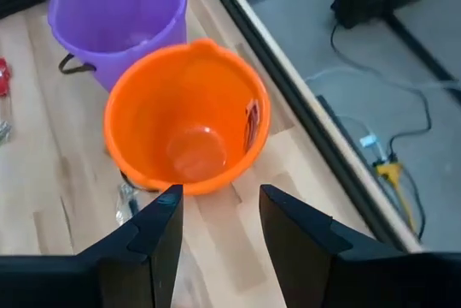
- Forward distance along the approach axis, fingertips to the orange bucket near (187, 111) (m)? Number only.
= 0.277
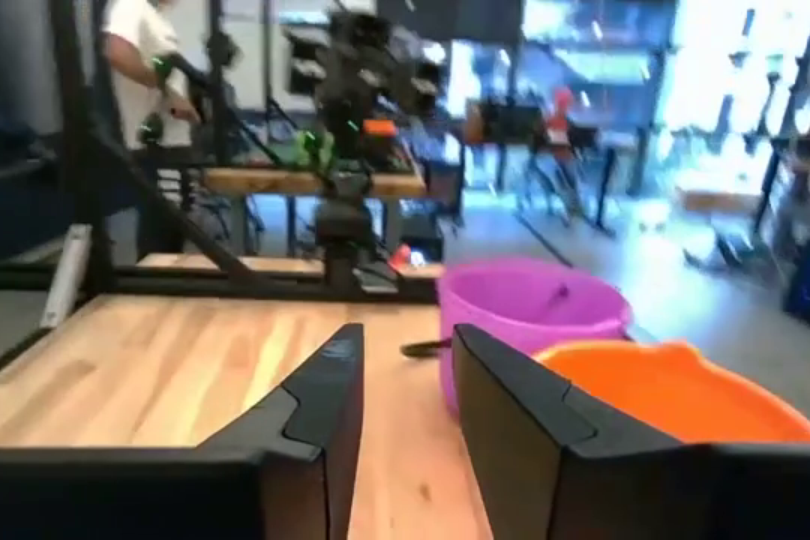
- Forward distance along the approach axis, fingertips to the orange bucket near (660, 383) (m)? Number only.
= 0.203
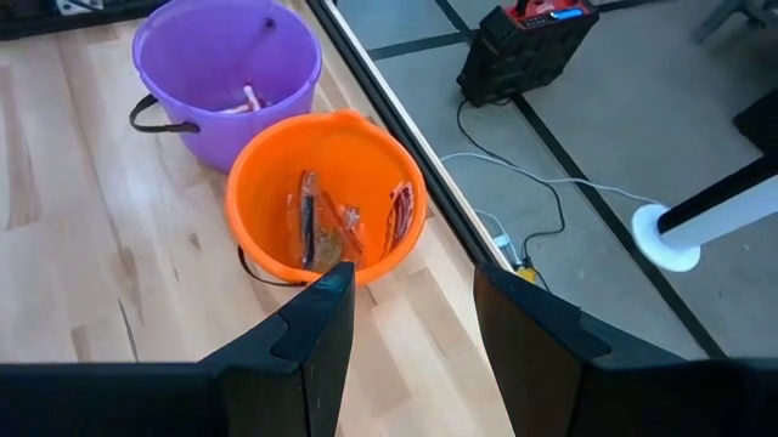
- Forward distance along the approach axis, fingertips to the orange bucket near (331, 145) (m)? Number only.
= 0.294
